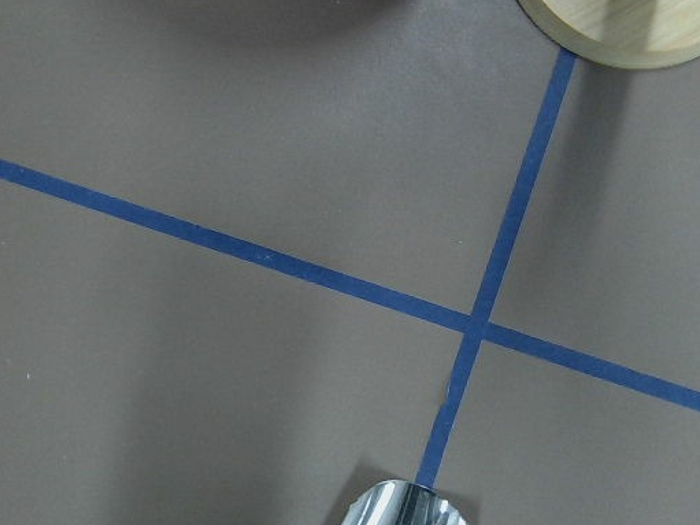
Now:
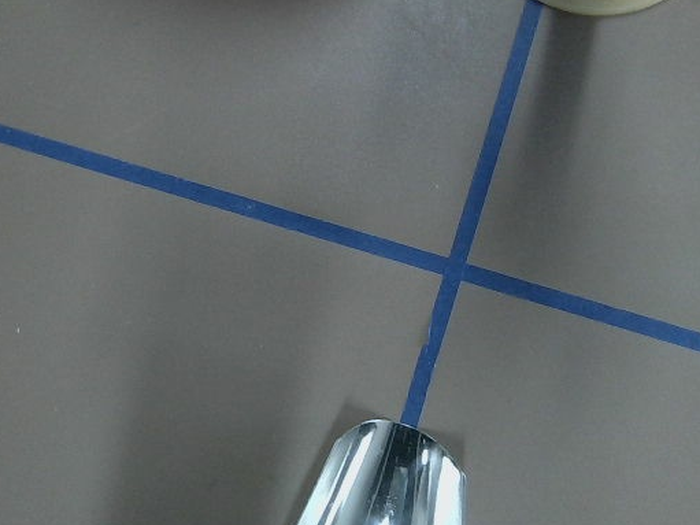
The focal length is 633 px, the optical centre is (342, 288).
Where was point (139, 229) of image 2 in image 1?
[153, 276]
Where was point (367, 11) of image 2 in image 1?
[395, 57]
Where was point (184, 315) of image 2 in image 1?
[197, 366]
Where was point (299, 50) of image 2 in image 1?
[323, 95]
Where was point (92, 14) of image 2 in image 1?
[110, 51]
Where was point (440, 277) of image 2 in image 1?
[460, 335]
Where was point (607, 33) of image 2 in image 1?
[642, 88]
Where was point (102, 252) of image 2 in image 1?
[115, 299]
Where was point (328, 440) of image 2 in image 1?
[341, 499]
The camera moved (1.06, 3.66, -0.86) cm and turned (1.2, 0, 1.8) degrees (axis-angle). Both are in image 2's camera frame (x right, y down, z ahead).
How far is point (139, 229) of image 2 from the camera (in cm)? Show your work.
Same point in image 1: (153, 276)
Lens distortion: small
Corrected for the turn = (153, 276) rotated by (-1.2, 0, -1.8) degrees = (153, 295)
Parallax in y = 295 - 229 = 66 px
Pixels from centre = 295 - 288 = 7 px
Depth = (focal length · move down - pixels from centre · move ahead) / parallax = (633 · 3.66 - 7 · (-0.86)) / 66 = (2316.78 - (-6.02)) / 66 = 2322.8 / 66 = 35.2 cm
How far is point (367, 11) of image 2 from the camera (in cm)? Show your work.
Same point in image 1: (395, 57)
Lens distortion: small
Corrected for the turn = (395, 57) rotated by (-1.2, 0, -1.8) degrees = (388, 70)
Parallax in y = 70 - 11 = 59 px
Pixels from centre = 70 - 288 = -218 px
Depth = (focal length · move down - pixels from centre · move ahead) / parallax = (633 · 3.66 - (-218) · (-0.86)) / 59 = (2316.78 - 187.48) / 59 = 2129.3 / 59 = 36.1 cm
